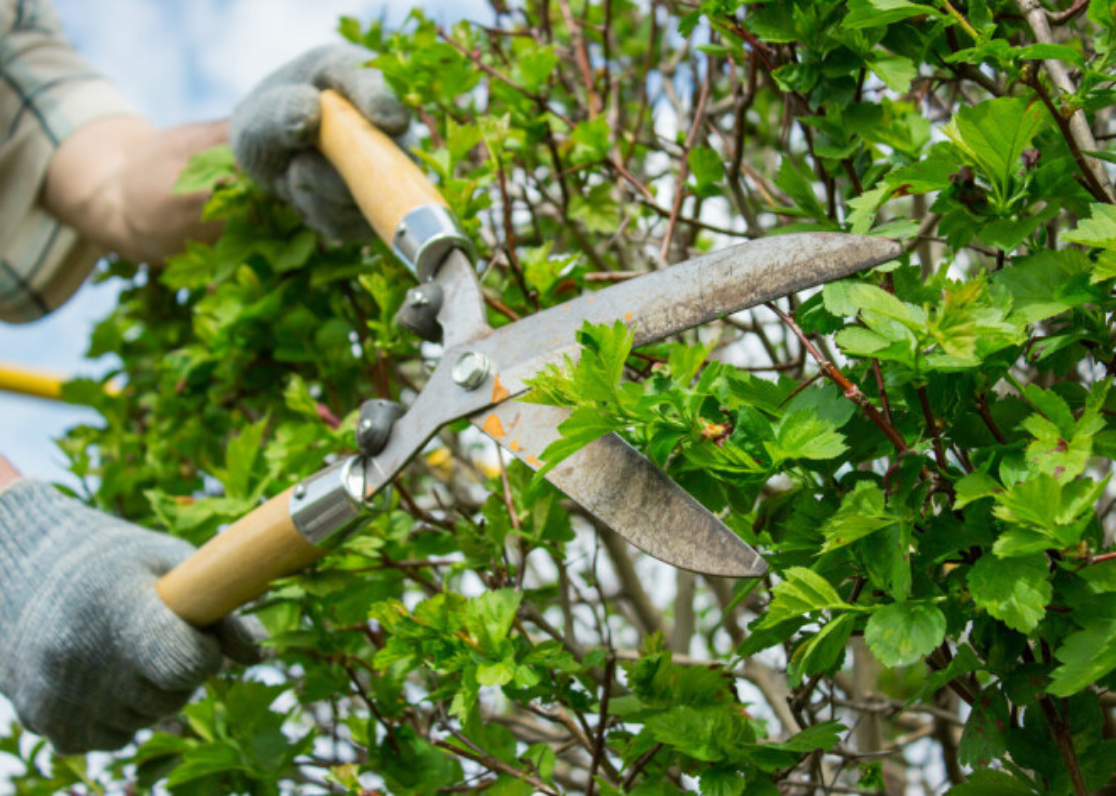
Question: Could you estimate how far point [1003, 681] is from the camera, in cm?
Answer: Roughly 78.7 centimeters from the viewpoint.

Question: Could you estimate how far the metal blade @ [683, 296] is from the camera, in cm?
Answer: Roughly 83.7 centimeters from the viewpoint.

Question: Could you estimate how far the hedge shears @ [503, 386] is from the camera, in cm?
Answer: Roughly 91.0 centimeters from the viewpoint.

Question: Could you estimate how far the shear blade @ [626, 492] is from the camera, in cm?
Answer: Roughly 82.6 centimeters from the viewpoint.

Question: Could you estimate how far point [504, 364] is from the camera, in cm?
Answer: Roughly 91.9 centimeters from the viewpoint.

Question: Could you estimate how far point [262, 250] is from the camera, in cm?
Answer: Roughly 130.9 centimeters from the viewpoint.

